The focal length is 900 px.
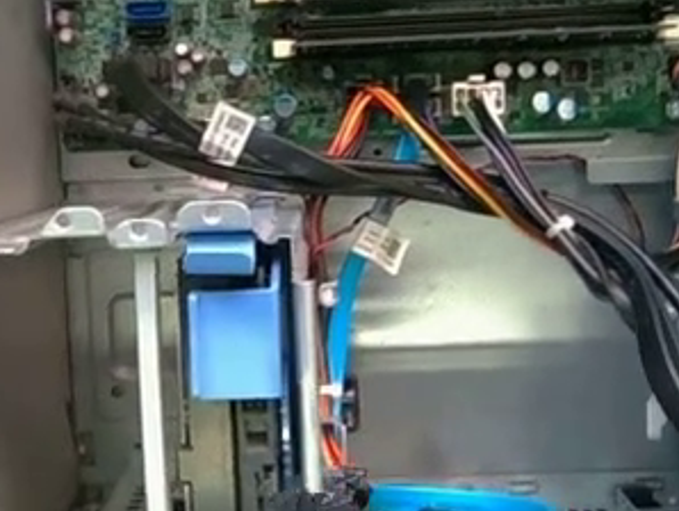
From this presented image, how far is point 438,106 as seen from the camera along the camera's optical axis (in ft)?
1.119

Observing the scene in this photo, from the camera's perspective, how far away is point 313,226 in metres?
0.300

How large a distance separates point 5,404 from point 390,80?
179 millimetres

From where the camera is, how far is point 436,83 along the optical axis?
34.2 cm

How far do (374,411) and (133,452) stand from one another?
0.102 m

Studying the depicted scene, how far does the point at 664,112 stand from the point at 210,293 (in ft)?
0.711

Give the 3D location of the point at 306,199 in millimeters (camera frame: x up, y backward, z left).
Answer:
(19, -304, 11)

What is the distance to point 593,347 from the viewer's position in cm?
38.3

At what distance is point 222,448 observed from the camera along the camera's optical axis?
22.6 cm

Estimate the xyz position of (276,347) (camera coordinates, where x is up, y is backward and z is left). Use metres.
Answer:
(-0.022, -0.219, 0.015)

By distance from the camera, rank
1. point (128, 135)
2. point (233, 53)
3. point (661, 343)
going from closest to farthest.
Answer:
point (661, 343) < point (128, 135) < point (233, 53)

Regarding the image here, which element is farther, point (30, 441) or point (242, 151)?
point (30, 441)

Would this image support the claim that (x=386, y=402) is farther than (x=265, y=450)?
Yes

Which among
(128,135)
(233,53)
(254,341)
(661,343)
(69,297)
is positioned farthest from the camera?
(69,297)

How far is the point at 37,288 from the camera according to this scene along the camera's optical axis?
32.8 cm

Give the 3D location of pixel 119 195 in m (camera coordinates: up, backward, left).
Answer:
(0.025, -0.362, 0.090)

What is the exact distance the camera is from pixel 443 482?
1.272 ft

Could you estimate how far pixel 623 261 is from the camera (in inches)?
11.73

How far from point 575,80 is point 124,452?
235mm

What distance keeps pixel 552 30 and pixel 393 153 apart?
0.074 m

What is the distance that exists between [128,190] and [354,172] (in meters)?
0.117

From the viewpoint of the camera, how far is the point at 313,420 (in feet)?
0.767

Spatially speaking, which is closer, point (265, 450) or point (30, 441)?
point (265, 450)
